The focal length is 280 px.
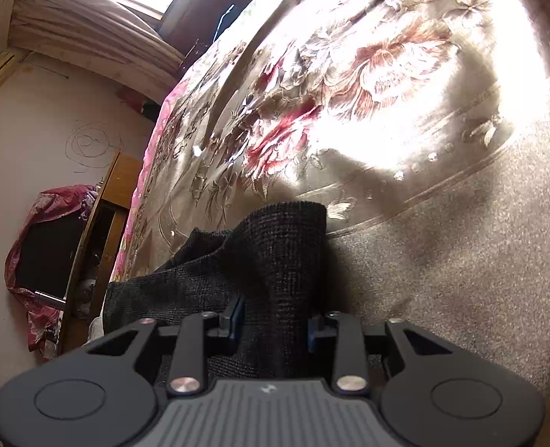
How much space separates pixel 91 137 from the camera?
189.7cm

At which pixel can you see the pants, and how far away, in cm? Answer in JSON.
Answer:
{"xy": [271, 252], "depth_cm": 12.7}

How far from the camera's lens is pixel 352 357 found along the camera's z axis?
0.214 feet

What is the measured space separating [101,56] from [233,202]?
2.474m

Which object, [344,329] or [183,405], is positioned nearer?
[183,405]

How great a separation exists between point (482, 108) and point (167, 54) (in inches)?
91.73

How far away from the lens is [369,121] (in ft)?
0.534

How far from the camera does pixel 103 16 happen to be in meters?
1.462

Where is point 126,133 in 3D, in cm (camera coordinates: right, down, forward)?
(-129.3, -79.8, 214.3)

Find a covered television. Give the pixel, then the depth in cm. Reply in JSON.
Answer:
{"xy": [51, 256], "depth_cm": 132.9}

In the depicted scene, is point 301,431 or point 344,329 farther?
point 344,329

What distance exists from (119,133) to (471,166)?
101.08 inches

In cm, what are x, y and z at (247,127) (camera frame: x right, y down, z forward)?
(-3.2, -11.5, 32.4)

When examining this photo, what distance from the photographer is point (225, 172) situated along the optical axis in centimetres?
31.8

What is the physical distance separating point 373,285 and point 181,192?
1.281 feet

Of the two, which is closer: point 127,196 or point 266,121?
point 266,121

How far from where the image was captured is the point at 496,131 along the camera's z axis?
90 mm

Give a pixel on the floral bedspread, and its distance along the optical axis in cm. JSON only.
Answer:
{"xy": [348, 112], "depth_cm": 18.1}

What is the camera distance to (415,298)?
10.4 cm

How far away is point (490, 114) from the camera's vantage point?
0.095 meters
